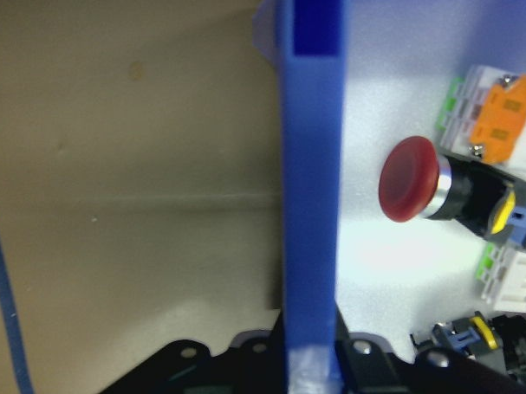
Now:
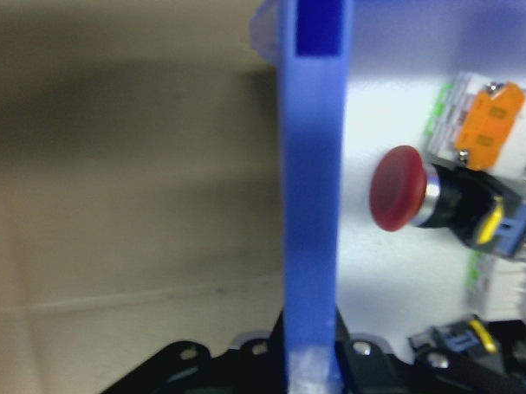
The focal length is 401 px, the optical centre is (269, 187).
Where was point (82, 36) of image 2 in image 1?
out of view
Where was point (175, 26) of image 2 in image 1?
out of view
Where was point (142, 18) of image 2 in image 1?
out of view
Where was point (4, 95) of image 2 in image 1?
out of view
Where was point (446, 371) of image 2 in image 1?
on the gripper
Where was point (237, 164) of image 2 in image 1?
out of view
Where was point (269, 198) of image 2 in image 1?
out of view
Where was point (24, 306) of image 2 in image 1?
hidden
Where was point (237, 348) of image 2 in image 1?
on the gripper
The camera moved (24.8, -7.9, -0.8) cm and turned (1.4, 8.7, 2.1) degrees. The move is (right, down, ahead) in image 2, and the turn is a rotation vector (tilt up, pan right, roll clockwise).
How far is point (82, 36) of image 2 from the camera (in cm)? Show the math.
In image 1: out of view, so can't triangulate
Depth by eye ≈ 24.1 cm
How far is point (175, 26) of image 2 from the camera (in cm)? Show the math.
In image 1: out of view, so can't triangulate
Depth by eye ≈ 25.2 cm
